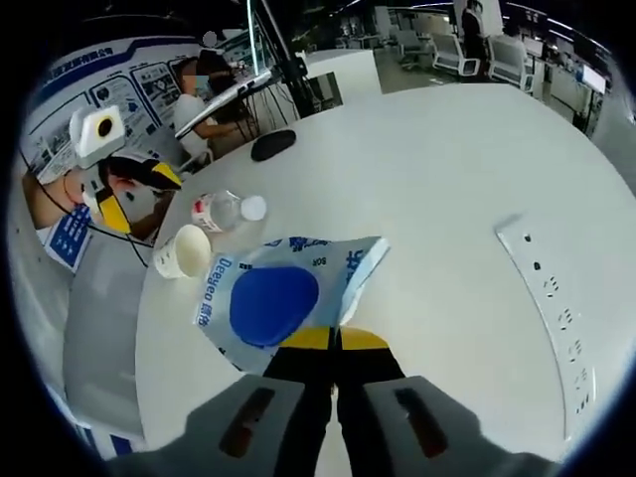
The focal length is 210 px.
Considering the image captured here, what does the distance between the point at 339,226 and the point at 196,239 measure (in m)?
0.20

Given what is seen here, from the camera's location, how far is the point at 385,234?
0.21m

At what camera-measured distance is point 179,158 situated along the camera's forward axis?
119.0cm

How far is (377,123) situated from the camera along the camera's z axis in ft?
1.17

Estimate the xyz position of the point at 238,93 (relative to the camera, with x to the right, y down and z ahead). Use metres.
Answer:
(-0.197, -0.294, 0.345)

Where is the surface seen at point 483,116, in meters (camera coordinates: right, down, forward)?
(0.320, -0.239, 0.300)

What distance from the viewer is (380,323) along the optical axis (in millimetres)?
162

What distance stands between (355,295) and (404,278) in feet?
0.27

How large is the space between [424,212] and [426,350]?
14.4 cm

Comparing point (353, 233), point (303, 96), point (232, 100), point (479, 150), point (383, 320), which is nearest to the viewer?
point (383, 320)

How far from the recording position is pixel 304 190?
0.29 metres

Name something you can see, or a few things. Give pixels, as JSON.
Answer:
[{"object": "power strip", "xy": [544, 294]}]

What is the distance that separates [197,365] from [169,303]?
0.12 metres

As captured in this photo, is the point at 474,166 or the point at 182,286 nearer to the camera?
the point at 474,166

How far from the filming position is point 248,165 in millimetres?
397

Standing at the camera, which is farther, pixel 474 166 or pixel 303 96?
pixel 303 96

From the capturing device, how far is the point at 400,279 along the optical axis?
18.0cm

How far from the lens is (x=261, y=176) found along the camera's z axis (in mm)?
353
